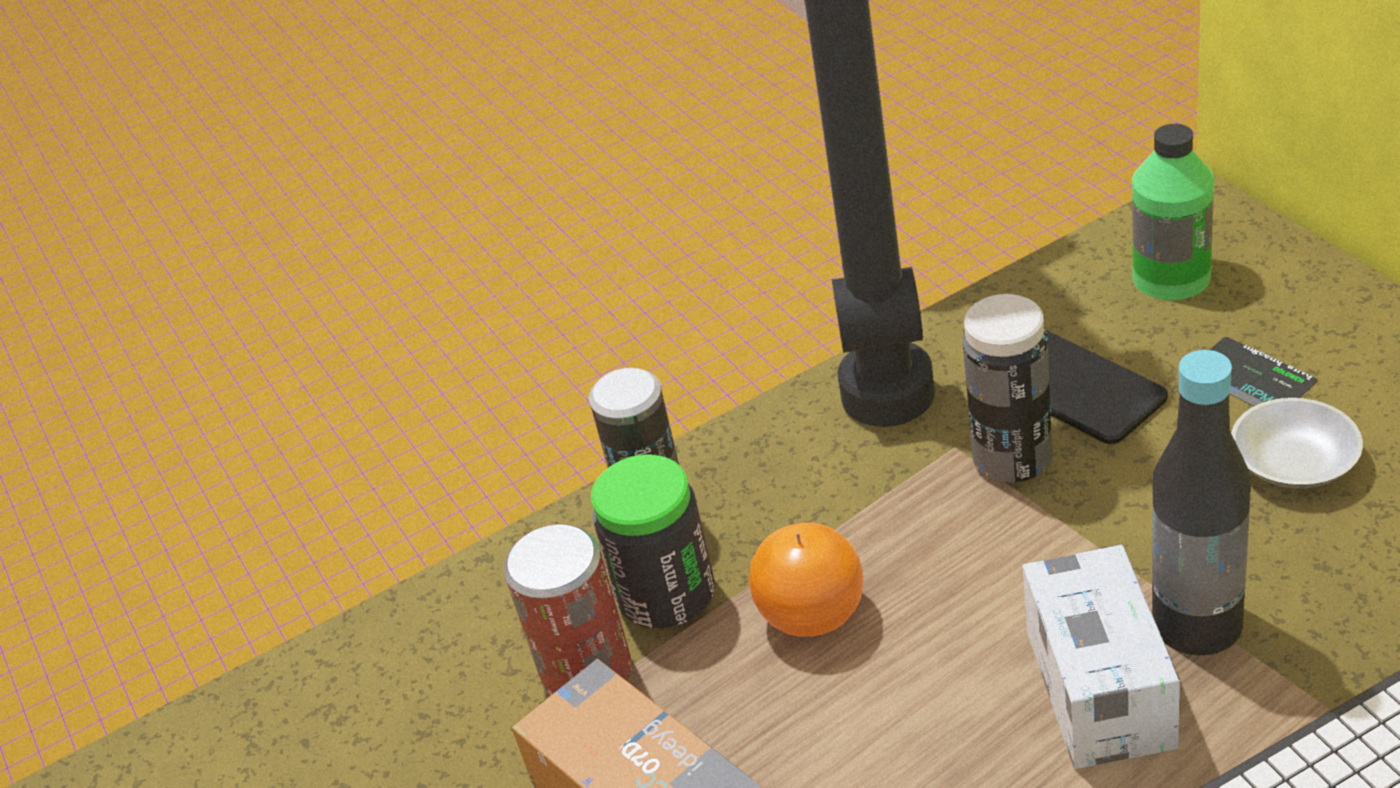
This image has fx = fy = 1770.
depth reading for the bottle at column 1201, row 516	1.10m.
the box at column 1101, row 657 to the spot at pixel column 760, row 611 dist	0.24m.
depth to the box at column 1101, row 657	1.11m.
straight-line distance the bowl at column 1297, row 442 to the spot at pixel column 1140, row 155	1.93m.
